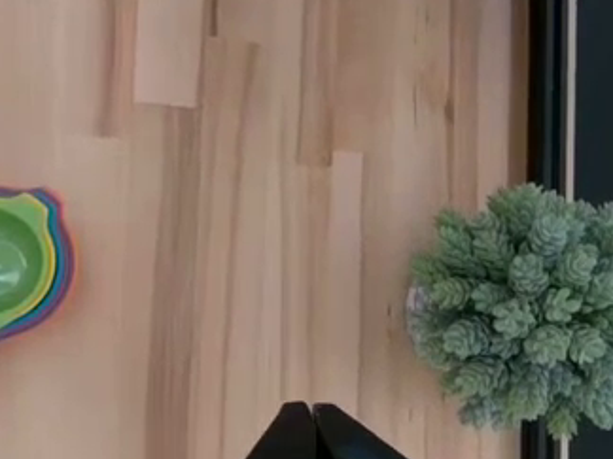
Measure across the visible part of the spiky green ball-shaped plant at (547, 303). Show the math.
Real size ≈ 13.2 cm
Endpoints: (530, 422), (563, 196)
Size in pixels = √((563 − 530)² + (422 − 196)²) = 228 px
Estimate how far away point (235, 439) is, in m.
0.41
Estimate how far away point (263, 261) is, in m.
0.42
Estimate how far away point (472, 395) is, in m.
0.37
